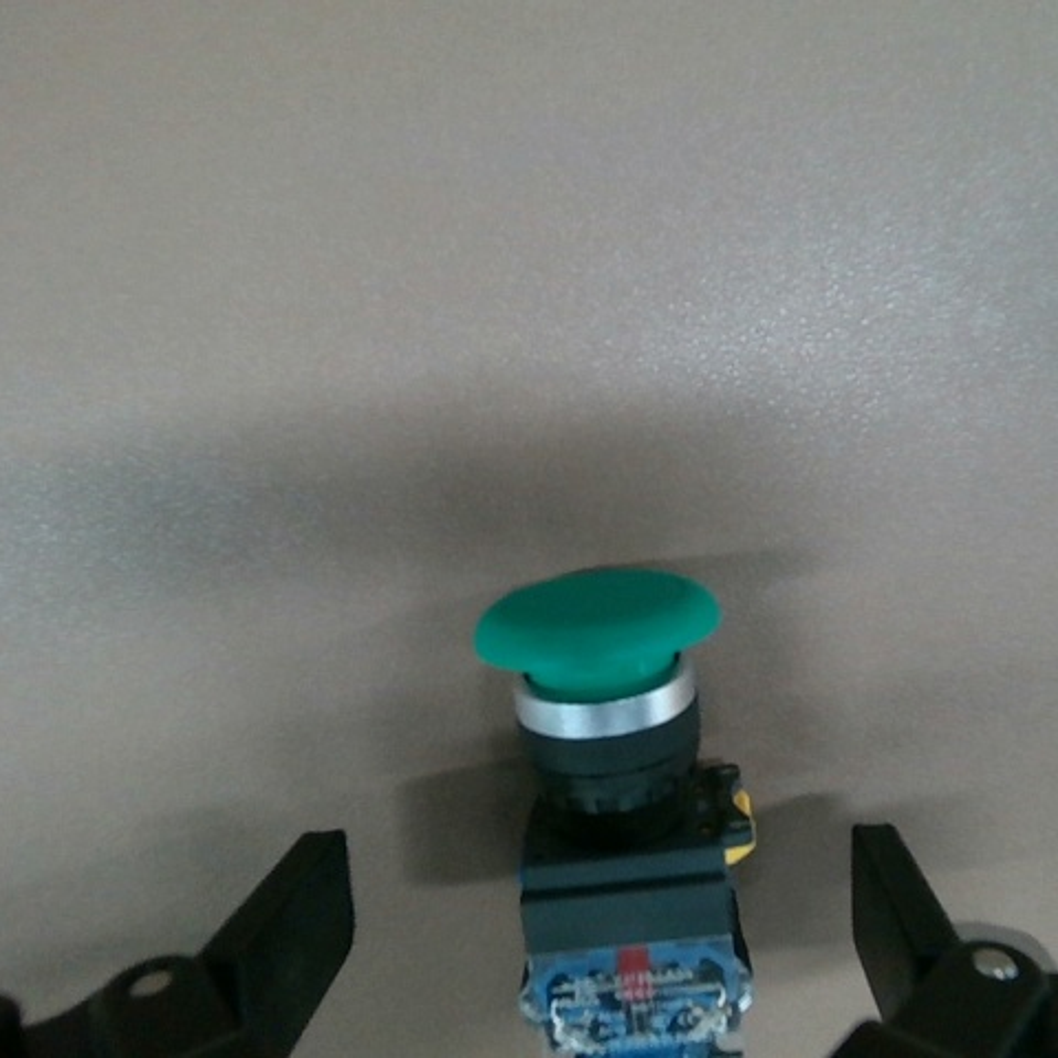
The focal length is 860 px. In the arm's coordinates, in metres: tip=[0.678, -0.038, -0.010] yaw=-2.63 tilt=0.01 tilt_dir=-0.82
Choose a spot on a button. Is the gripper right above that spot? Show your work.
Button: at (600, 662)
Spot straight below the gripper: (601, 842)
Offset right in the image ~ 0.003 m
Offset up in the image ~ 0.044 m
Image right, in the arm's axes = (cos(yaw), sin(yaw)) = (cos(-2.63), sin(-2.63)) = (-0.872, -0.490)
Image up, in the arm's axes = (-sin(yaw), cos(yaw)) = (0.490, -0.872)
Move = offset right * image right + offset up * image up = 0.003 * (-0.872, -0.490) + 0.044 * (0.490, -0.872) = (0.019, -0.040) m
Goal = tip + move = (0.678, -0.038) + (0.019, -0.040) = (0.697, -0.078) m
Length of the move = sqrt(0.019**2 + (-0.040)**2) = 0.044 m
Lined up (within 0.02 m)? 0.044 >= 0.02, so no
